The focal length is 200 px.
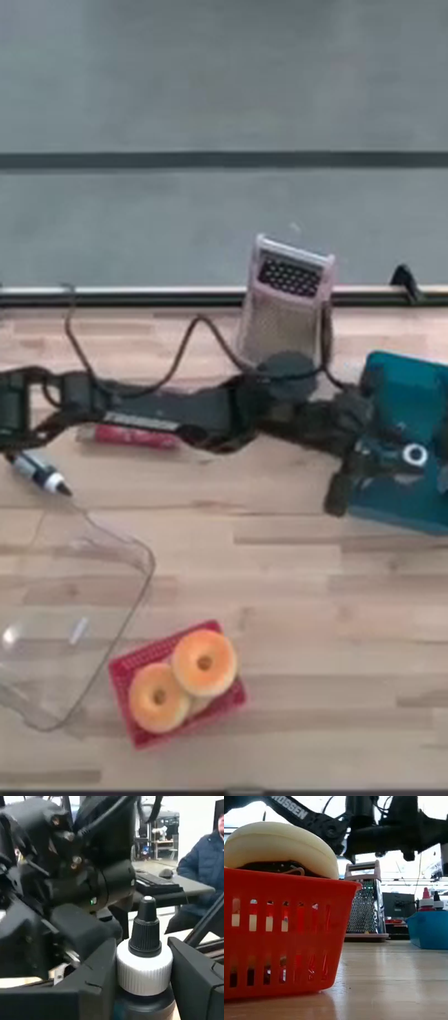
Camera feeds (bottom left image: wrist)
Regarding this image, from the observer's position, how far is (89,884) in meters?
0.189

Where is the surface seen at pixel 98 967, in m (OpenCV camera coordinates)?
(-0.005, 0.021, 0.072)

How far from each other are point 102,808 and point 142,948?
144 mm

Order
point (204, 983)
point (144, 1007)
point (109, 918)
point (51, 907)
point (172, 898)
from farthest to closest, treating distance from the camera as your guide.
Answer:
point (172, 898), point (109, 918), point (51, 907), point (144, 1007), point (204, 983)

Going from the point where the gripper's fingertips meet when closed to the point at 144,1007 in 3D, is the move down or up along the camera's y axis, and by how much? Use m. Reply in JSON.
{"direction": "down", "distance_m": 0.023}

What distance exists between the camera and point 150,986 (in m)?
0.085

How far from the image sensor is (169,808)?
162.71 inches

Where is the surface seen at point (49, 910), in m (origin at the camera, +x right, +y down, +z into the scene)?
(-0.050, 0.002, 0.165)

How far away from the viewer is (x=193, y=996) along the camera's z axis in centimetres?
7.5

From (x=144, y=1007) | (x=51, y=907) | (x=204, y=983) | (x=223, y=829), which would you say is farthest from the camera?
(x=223, y=829)

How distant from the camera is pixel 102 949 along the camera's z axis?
3.51 inches

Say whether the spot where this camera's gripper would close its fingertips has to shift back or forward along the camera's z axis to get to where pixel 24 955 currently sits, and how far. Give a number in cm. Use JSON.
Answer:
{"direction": "forward", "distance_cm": 3.8}

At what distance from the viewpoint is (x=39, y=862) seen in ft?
0.509

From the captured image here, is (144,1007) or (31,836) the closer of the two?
(144,1007)

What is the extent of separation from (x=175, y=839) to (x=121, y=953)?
4.788 meters

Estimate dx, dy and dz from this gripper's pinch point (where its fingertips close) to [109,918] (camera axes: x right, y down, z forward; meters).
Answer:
(-0.022, -0.003, 0.234)

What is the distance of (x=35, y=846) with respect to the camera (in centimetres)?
14.5

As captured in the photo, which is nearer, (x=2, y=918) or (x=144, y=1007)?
(x=144, y=1007)

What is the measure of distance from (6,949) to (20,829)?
83 millimetres

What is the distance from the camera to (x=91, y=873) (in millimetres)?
189

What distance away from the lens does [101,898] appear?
0.206m

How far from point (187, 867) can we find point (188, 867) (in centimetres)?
1.2

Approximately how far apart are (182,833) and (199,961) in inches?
165.38

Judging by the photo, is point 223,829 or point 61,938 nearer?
point 61,938

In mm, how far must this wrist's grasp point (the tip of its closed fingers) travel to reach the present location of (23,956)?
90

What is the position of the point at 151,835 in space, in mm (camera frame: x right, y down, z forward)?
(893, -1627, 4483)

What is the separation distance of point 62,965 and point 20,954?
3.0 centimetres
